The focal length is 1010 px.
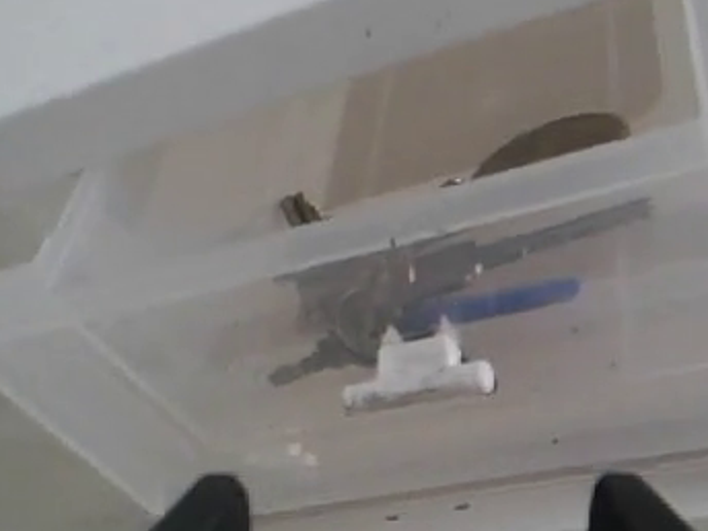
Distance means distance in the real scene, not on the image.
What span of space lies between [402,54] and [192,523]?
0.115 meters

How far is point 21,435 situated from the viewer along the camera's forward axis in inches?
13.17

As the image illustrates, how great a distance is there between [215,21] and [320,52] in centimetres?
2.3

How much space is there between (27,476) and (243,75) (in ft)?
0.691

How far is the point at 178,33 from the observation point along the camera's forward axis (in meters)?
0.207

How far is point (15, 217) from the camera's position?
25.6cm

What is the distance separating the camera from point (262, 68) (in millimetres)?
199

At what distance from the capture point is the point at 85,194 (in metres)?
0.243

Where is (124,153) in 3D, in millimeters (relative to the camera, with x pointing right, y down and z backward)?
(-49, -24, -222)

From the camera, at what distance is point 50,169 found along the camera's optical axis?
0.229 meters

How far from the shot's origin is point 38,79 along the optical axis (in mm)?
225

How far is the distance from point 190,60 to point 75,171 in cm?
4.6

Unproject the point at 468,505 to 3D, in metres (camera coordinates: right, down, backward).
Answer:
(0.043, 0.090, -0.380)

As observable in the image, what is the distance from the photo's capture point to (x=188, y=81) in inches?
8.06
